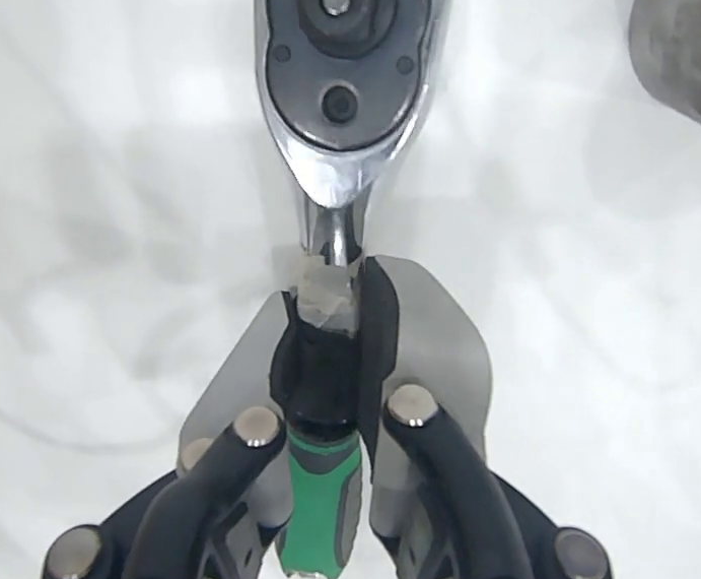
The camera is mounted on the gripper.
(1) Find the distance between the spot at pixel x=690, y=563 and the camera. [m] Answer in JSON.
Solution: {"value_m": 0.206}
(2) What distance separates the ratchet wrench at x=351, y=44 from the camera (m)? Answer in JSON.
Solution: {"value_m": 0.076}
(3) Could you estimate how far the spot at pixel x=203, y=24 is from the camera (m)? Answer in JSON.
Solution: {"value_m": 0.095}
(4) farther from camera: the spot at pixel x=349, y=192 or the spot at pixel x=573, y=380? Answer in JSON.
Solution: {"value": "spot at pixel x=573, y=380"}
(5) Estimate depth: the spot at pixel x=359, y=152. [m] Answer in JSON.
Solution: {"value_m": 0.085}
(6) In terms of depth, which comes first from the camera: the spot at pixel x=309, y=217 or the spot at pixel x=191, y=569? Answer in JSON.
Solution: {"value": "spot at pixel x=191, y=569"}
